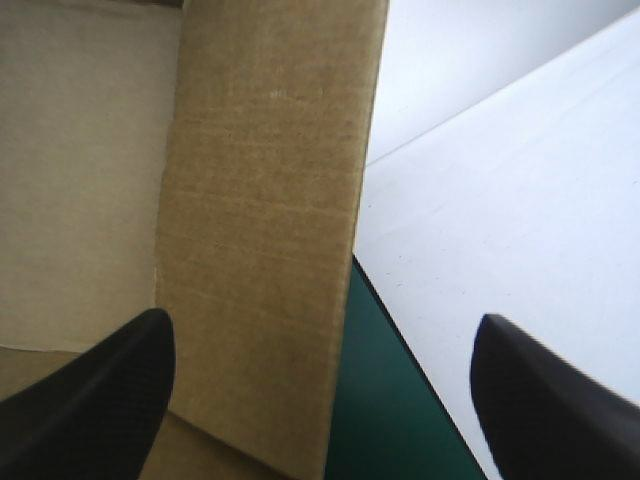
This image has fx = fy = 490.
(1) Distance between the point at 473,21 and the point at 490,236 please
1) 48 centimeters 2) 84 centimeters 3) 27 centimeters 4) 15 centimeters
Solution: 4)
(2) If you measured straight from the point at 480,168 to the point at 376,233 with a ruler, what would you get?
1) 9 centimeters 2) 5 centimeters
Solution: 1)
(3) Estimate the camera's range to the point at 490,236.
1) 9 centimeters 2) 35 centimeters 3) 18 centimeters
Solution: 2)
(4) What's the depth to the point at 445,19?
1) 17 centimeters 2) 35 centimeters 3) 70 centimeters
Solution: 2)
(5) the point at 376,233 vs the point at 84,229, which is further away
1) the point at 84,229 2) the point at 376,233
Solution: 2)
(6) What's the camera's distance to the point at 473,21?
1) 35 centimeters 2) 70 centimeters
Solution: 1)
